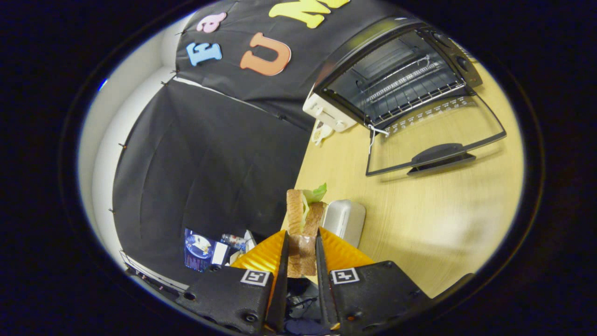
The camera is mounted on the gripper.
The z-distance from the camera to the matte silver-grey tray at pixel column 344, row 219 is 8.9 inches.
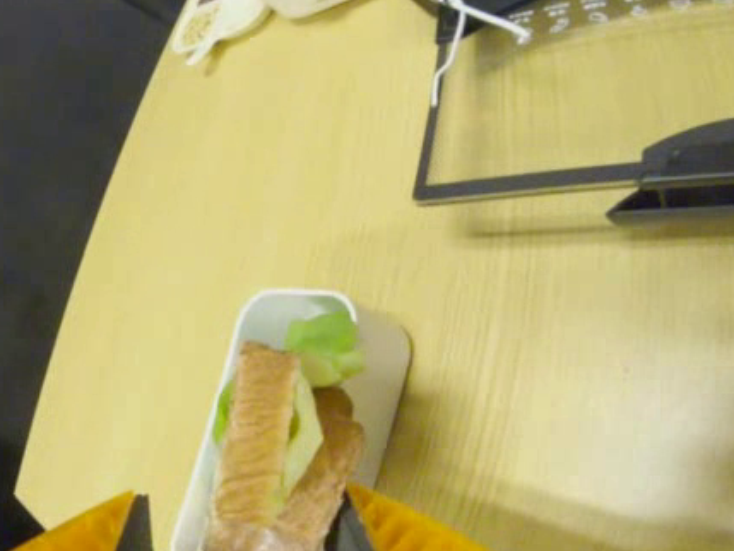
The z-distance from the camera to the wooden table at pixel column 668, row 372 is 7.0 inches.
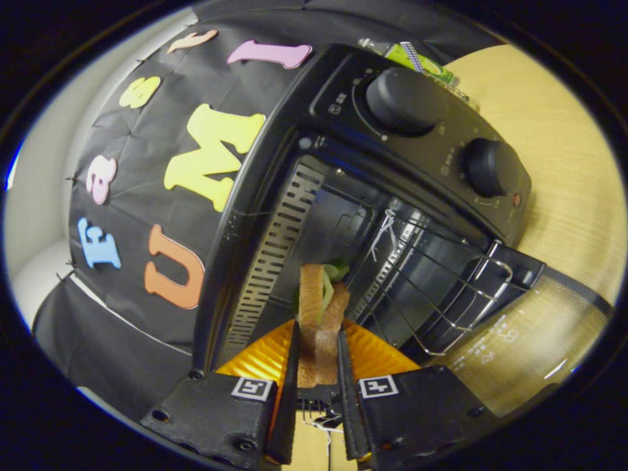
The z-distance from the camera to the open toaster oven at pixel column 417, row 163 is 3.2 inches.
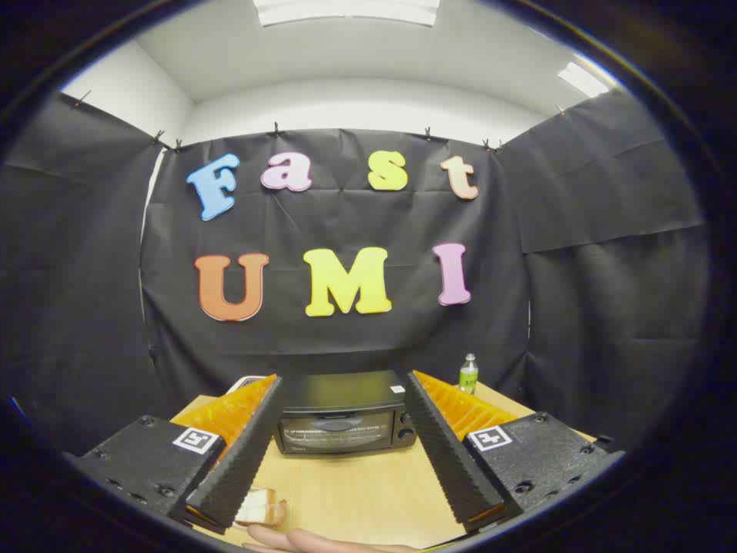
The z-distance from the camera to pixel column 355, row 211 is 43.4 inches.
